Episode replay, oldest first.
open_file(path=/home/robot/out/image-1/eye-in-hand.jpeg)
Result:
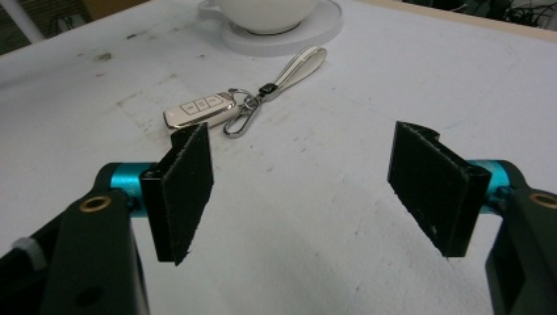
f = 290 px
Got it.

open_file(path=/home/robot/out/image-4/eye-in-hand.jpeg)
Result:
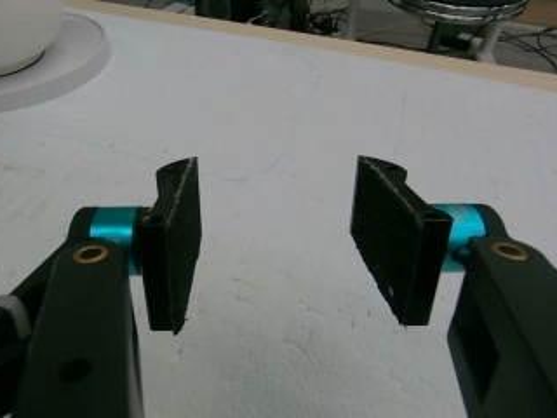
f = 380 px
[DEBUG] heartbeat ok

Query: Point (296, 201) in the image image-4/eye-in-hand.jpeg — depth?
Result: 22.6 cm
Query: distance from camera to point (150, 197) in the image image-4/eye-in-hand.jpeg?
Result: 22.1 cm
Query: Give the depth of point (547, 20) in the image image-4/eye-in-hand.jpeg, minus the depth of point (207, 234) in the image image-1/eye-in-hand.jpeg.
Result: 193.5 cm
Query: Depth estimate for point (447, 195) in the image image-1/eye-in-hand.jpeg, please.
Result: 7.8 cm
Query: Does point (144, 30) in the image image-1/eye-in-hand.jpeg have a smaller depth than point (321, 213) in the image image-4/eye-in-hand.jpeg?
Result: no
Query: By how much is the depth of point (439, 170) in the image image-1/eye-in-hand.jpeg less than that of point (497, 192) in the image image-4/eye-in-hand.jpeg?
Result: 16.0 cm
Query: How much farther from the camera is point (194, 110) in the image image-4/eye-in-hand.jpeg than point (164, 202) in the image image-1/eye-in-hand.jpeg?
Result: 20.9 cm
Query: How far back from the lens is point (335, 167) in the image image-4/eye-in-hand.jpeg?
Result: 24.8 cm
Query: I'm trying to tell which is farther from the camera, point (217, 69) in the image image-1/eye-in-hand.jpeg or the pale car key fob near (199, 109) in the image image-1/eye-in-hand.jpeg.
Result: point (217, 69) in the image image-1/eye-in-hand.jpeg
